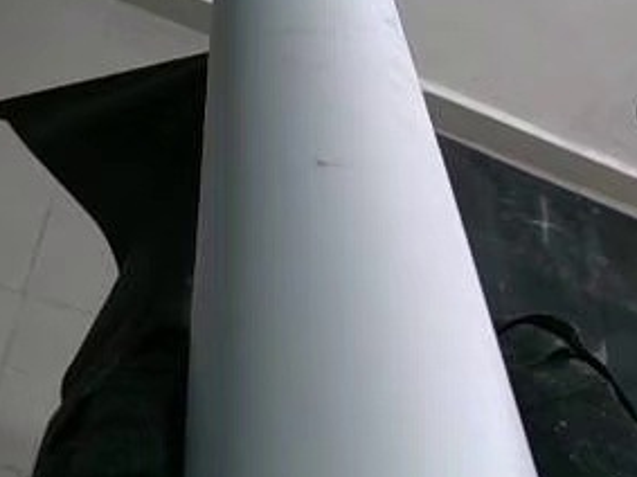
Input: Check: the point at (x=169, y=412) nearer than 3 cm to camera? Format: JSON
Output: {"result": false}
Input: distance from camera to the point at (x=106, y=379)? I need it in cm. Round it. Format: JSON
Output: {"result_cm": 8}
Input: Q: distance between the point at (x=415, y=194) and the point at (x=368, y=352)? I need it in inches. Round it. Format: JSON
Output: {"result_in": 1}
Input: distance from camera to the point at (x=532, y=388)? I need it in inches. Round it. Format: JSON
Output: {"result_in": 3}
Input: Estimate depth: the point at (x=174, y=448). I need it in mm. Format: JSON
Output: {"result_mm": 70}
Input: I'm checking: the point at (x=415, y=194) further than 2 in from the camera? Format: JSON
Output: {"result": true}
